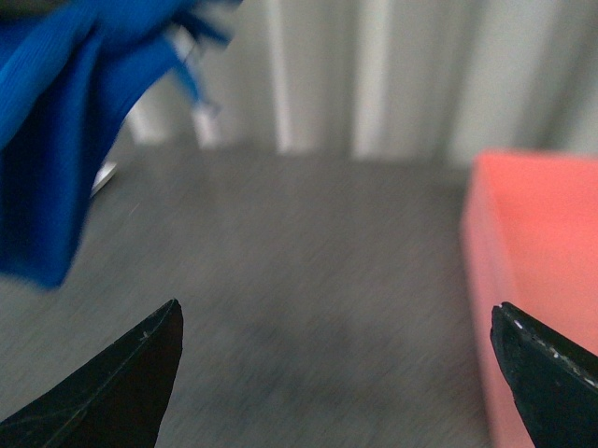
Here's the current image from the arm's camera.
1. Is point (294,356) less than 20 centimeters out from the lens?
no
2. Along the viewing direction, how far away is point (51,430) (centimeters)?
5.9 centimeters
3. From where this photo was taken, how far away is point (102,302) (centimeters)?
42.8 centimeters
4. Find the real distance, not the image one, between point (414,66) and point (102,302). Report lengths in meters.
0.535 meters
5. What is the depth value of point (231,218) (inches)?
20.0 inches
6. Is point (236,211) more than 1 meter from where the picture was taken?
no
